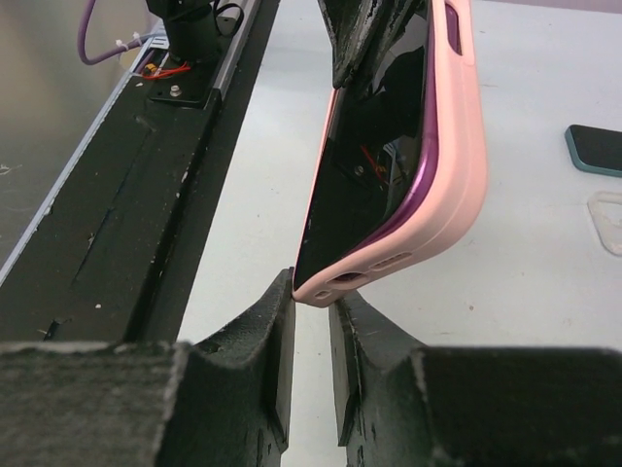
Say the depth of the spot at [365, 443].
Roughly 6.6 centimetres
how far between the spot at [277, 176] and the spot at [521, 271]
Roughly 26.0 centimetres
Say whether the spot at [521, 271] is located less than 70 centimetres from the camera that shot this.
Yes
